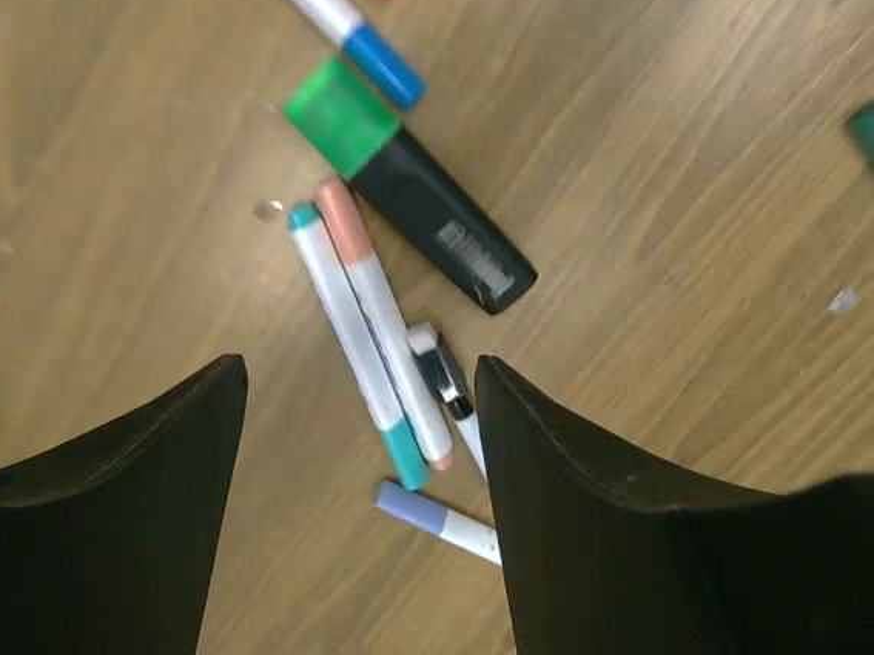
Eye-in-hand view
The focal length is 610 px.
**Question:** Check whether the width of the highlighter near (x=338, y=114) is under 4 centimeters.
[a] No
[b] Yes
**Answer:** [b]

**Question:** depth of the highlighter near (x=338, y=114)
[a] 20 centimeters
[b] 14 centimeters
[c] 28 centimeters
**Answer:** [a]

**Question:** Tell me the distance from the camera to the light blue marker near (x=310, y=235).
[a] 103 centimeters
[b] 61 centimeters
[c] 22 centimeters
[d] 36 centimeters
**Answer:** [c]

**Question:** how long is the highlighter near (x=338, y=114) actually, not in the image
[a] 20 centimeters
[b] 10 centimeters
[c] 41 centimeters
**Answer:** [b]

